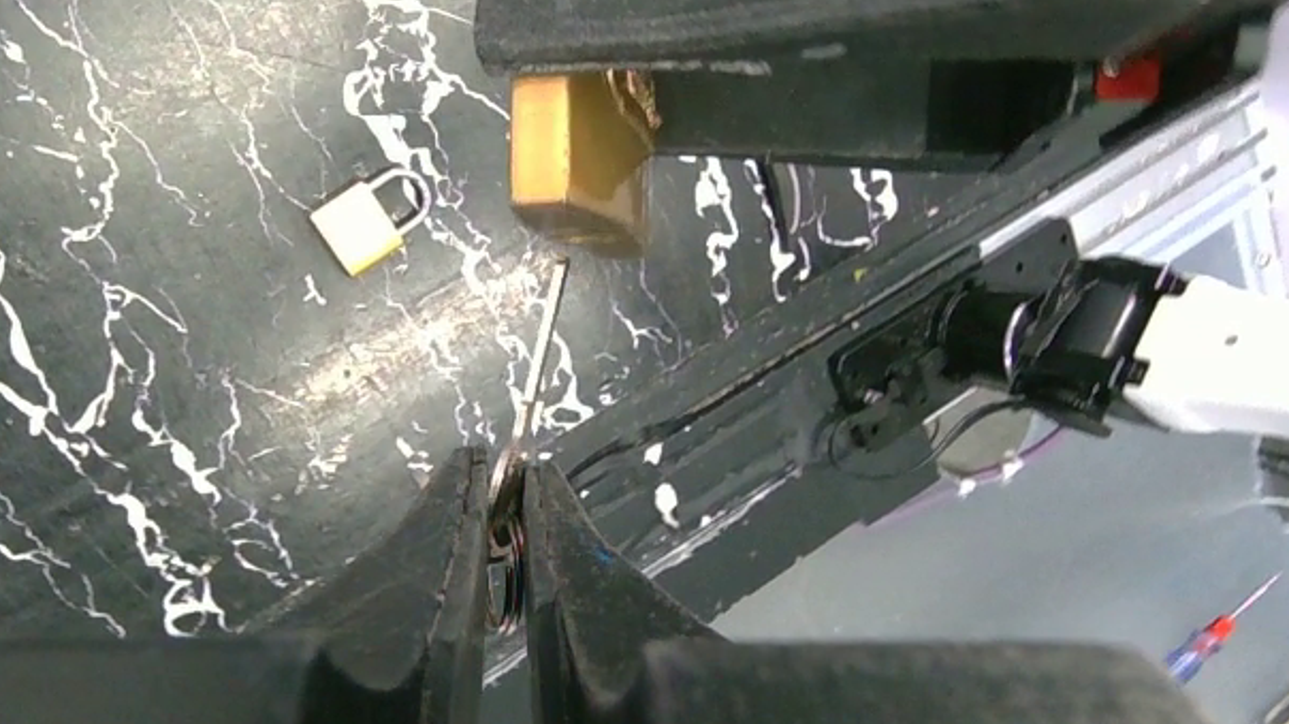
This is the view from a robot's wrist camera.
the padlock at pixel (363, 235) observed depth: 17.6 in.
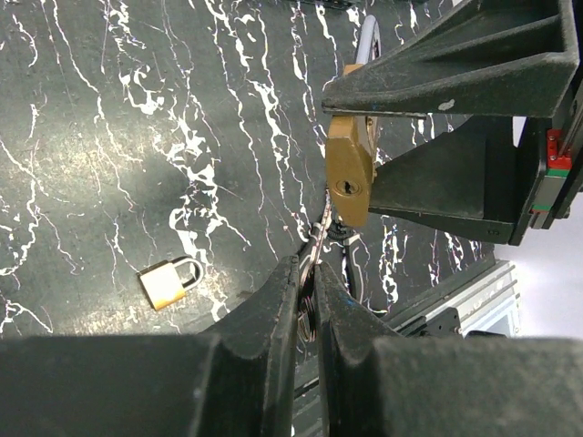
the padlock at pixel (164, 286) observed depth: 14.5 in.
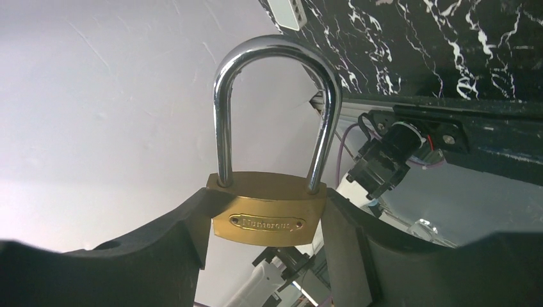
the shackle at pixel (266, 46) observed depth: 4.1 in.
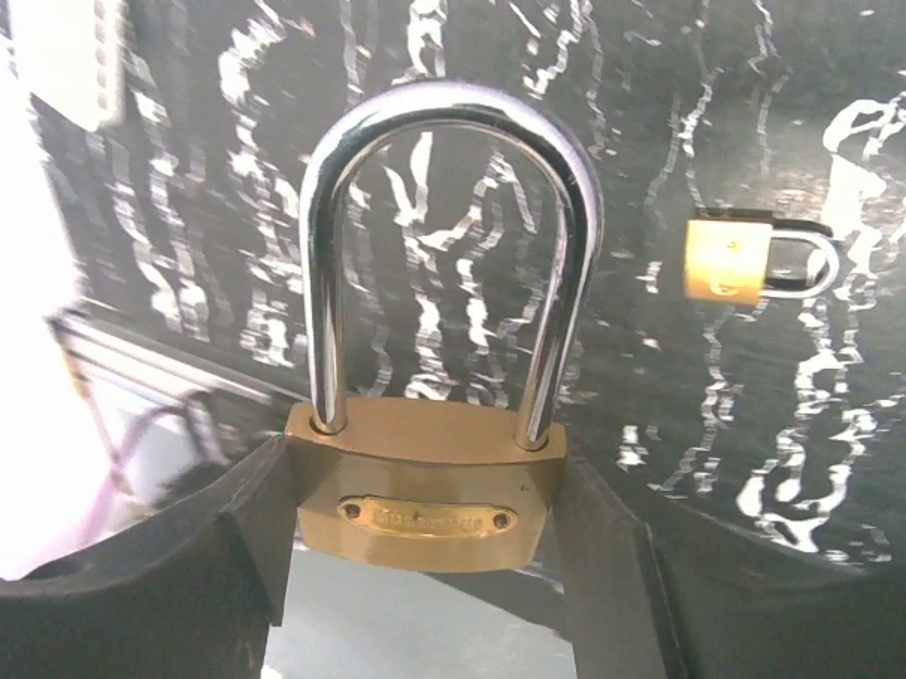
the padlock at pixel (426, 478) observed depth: 5.3 in.
